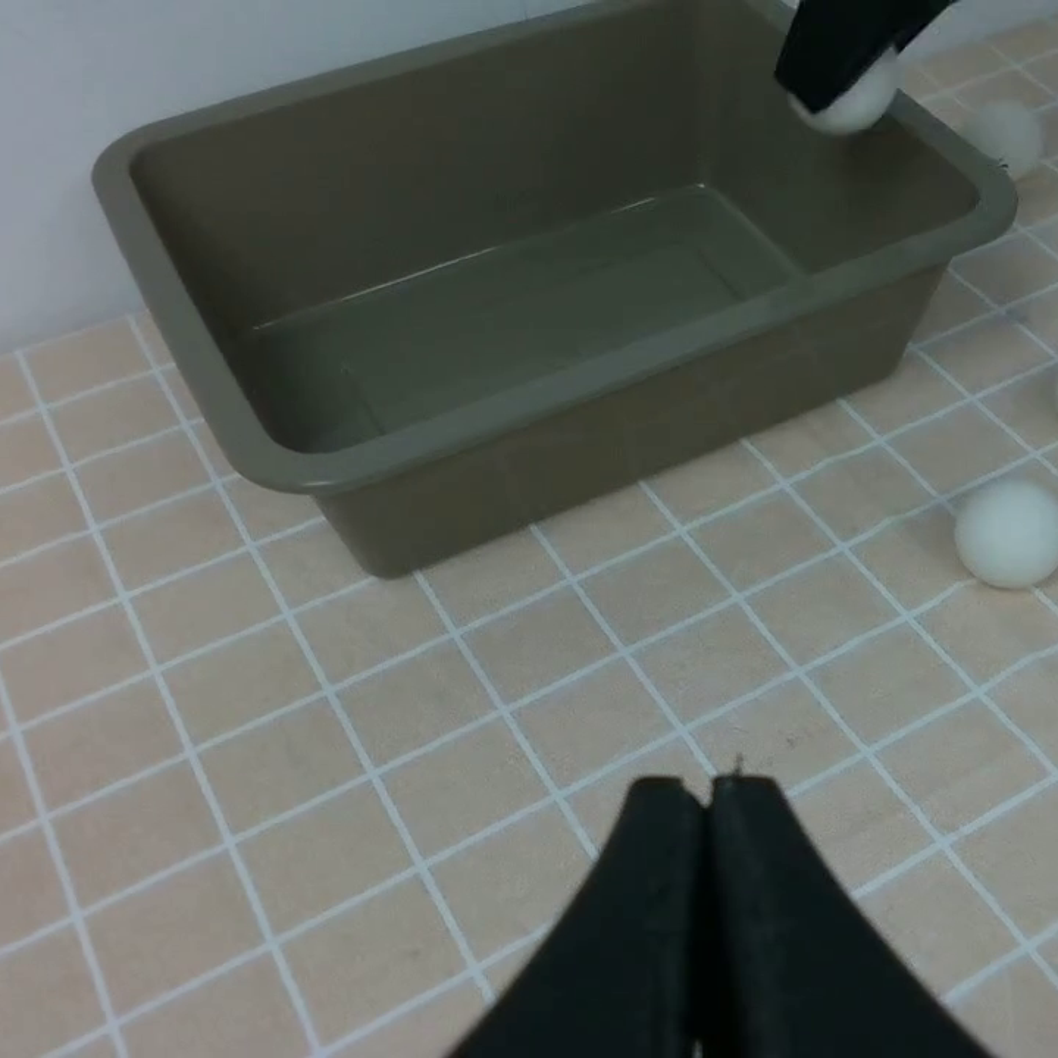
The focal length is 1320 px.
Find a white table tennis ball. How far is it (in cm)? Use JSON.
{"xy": [1013, 519], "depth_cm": 47.6}
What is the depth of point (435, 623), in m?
0.486
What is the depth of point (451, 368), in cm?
57.7
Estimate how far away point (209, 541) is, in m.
0.513
